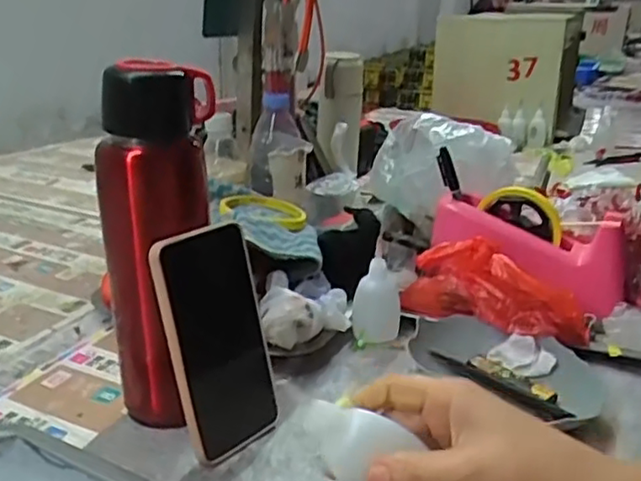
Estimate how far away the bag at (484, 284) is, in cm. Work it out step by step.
Edges: (401, 293), (590, 332)
Real size ≈ 17.8 cm
Size in the image = √((590 - 401)² + (332 - 293)²) = 193 px
Focal length ≈ 650 px
Depth = focal length · real size / size in the image = 650 · 17.8 / 193 = 59.9 cm
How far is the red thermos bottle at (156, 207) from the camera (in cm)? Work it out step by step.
Edges: (160, 59), (140, 423)
Real size ≈ 26.9 cm
Size in the image = √((160 - 140)² + (423 - 59)²) = 365 px
Depth = focal length · real size / size in the image = 650 · 26.9 / 365 = 47.9 cm
